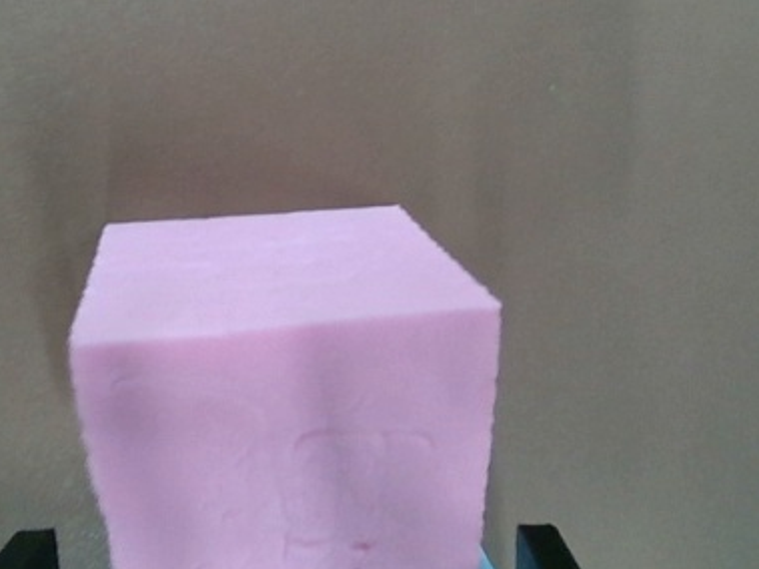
* **Camera frame vertical offset sign from the tool axis for the pink cube near (283, 373):** up
